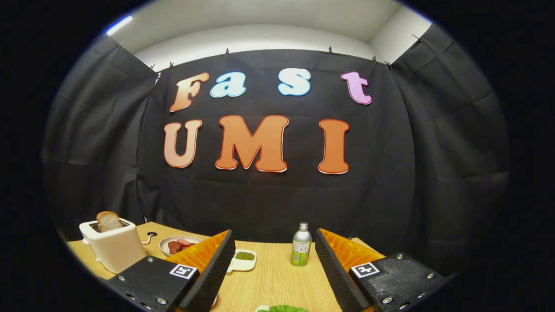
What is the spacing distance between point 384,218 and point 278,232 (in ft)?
1.898

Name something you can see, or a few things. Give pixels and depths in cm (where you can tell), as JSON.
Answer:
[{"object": "green-labelled bottle", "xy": [301, 246], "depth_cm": 41.4}, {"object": "table", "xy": [277, 282], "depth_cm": 31.8}, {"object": "white toaster", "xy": [114, 245]}]

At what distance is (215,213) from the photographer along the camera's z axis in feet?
2.522

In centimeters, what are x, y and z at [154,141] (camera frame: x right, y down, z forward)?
(-86.6, -13.5, 90.9)

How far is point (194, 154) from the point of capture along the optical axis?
838 millimetres

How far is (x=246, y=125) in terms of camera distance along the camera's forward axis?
0.829 meters

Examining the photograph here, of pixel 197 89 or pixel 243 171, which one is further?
pixel 197 89

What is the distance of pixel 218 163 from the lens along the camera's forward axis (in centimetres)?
80.8

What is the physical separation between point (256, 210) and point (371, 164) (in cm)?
64.4

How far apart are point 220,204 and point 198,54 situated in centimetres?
151.9

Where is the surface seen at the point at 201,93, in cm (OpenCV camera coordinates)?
(-50.2, -48.5, 92.4)

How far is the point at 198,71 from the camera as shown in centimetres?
98.5

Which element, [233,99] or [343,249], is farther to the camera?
[233,99]

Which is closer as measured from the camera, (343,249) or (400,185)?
(343,249)

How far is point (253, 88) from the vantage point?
2.884 ft

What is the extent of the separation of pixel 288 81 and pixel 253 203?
79.8 cm

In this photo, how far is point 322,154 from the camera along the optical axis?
0.765 m

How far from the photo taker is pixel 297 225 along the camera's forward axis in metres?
0.718
